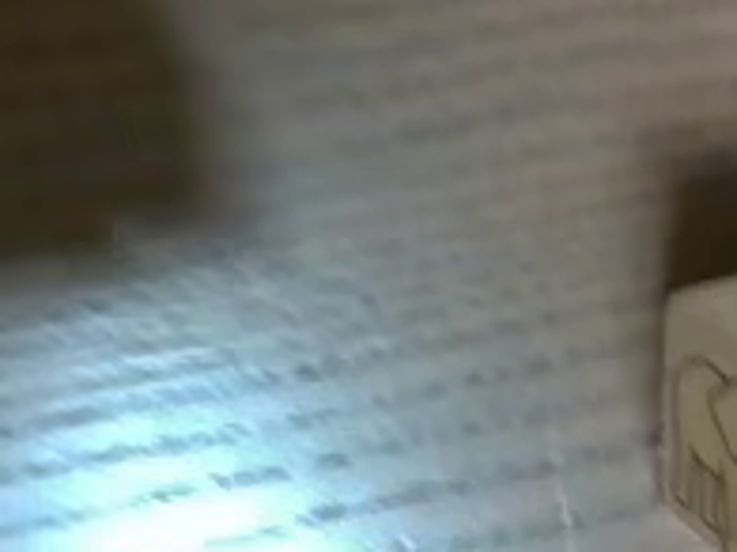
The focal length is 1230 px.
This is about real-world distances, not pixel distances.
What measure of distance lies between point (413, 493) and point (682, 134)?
0.166 feet

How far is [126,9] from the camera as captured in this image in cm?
11.3

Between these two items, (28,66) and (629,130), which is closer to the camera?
(28,66)

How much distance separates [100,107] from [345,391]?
4.1 cm

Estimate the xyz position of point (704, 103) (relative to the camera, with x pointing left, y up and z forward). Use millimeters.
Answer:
(-38, 20, 138)

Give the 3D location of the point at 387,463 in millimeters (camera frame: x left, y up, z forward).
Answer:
(-2, -21, 138)

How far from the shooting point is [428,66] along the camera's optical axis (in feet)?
0.410

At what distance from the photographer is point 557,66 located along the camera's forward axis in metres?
0.130

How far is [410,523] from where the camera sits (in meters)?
0.141

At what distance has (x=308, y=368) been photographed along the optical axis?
0.430 ft

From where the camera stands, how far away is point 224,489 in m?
0.132

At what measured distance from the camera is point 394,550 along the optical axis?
142 mm

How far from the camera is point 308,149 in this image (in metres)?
0.123

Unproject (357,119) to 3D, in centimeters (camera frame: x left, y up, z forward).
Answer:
(0.1, 1.6, 12.4)

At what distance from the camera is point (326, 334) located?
0.131 m

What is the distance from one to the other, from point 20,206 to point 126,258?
12 mm

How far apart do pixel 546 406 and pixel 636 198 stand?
26 mm

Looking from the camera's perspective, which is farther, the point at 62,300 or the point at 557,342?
the point at 557,342
